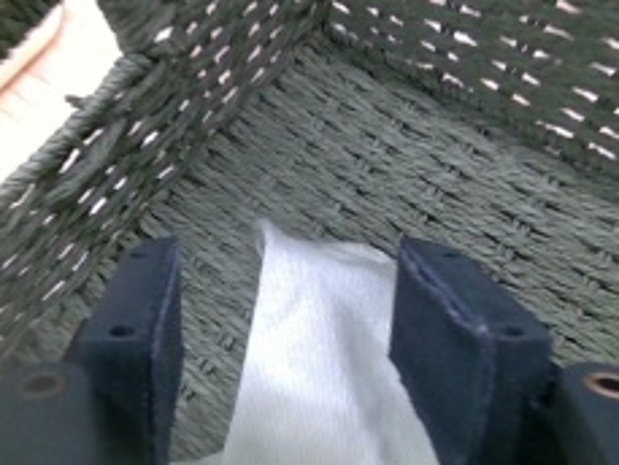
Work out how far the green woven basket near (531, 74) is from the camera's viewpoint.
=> Around 0.199 m.
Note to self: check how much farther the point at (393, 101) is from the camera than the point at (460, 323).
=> Around 0.142 m.
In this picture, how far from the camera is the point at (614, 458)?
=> Around 0.060 m.
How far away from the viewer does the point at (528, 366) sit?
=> Around 0.076 m.
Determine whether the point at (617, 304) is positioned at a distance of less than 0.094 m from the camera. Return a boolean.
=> False
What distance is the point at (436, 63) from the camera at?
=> Around 0.220 m.
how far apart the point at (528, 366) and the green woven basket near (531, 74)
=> Around 0.147 m.
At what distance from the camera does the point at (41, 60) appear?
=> Around 0.247 m.
